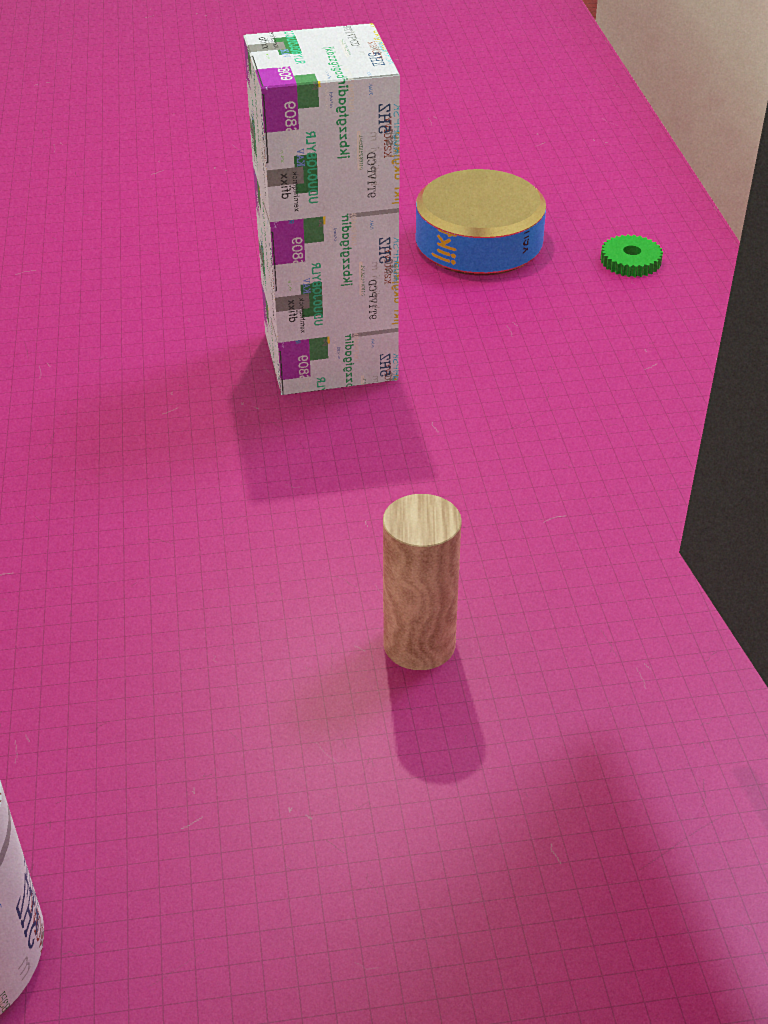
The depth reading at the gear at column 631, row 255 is 89 cm.
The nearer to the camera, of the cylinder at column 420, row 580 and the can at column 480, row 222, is the cylinder.
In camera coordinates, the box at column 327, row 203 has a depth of 72 cm.
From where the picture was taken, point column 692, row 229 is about 93 cm away.
